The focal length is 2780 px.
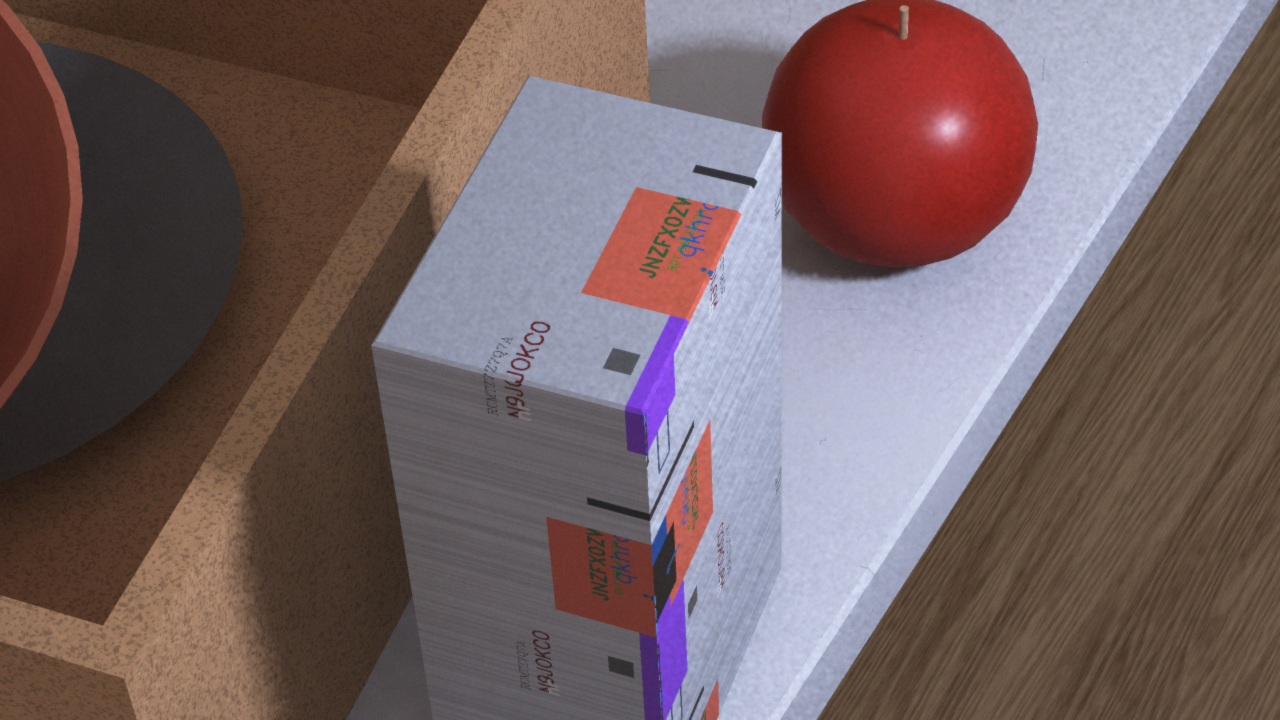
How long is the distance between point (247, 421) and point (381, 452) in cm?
7.2

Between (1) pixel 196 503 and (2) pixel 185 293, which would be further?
(2) pixel 185 293

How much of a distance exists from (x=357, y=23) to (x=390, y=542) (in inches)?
7.83

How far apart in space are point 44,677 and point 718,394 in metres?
0.159

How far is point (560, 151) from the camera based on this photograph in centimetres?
61.7

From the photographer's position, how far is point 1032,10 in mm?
882

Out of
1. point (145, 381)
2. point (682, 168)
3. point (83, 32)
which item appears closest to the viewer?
point (682, 168)

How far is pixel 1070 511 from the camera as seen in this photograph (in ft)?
6.377

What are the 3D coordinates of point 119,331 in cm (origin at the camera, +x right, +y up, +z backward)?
(-14.7, 0.8, -78.8)

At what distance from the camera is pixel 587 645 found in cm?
63.5

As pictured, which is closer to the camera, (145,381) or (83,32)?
(145,381)

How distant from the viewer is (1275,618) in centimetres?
187.6

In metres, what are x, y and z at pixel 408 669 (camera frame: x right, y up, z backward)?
(-0.060, -0.080, -0.721)

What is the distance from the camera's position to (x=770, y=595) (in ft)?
2.402

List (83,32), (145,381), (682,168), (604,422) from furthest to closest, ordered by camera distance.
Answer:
(83,32) > (145,381) > (682,168) > (604,422)

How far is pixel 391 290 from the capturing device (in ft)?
2.189

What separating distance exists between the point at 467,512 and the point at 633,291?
0.066 meters

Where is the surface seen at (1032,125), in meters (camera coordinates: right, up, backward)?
(0.110, 0.066, -0.781)

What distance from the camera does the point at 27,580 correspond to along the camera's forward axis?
741 millimetres

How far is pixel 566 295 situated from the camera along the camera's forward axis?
588mm

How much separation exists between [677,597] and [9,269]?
216mm

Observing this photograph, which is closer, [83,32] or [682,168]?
[682,168]

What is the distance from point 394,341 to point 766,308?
0.344 feet
